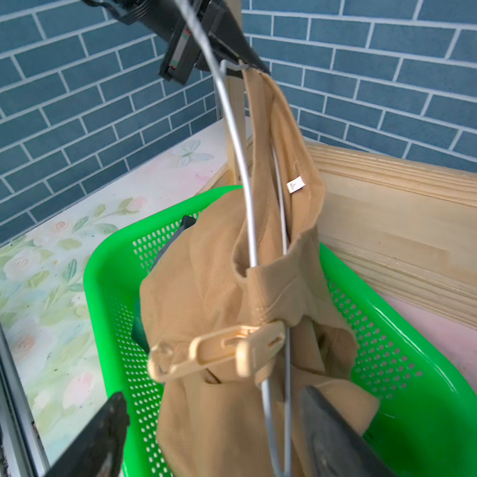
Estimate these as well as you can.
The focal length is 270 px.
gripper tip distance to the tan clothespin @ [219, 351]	30 mm
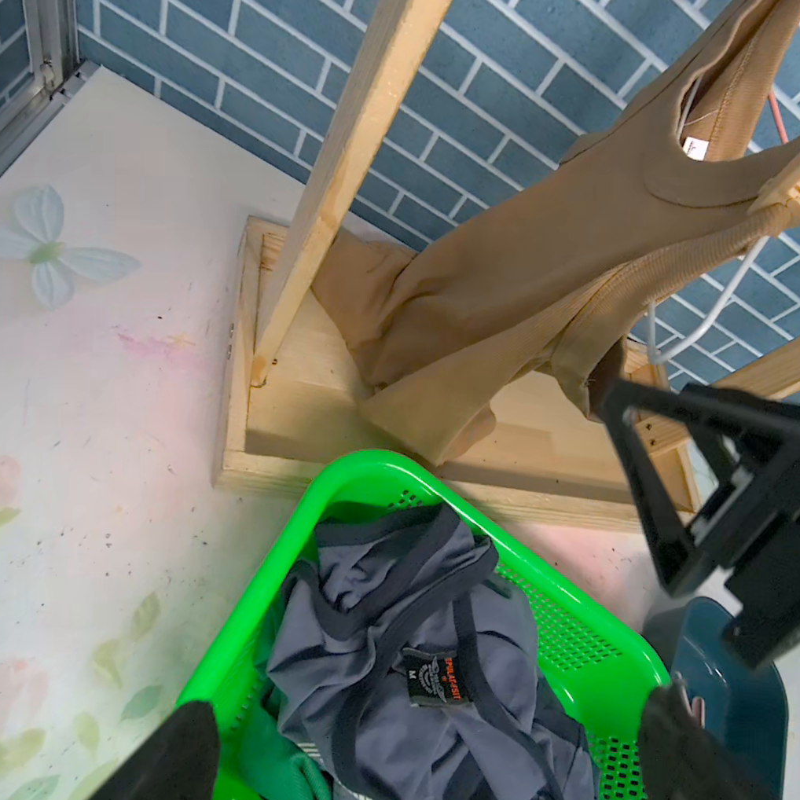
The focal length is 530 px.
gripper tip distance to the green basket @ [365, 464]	310 mm
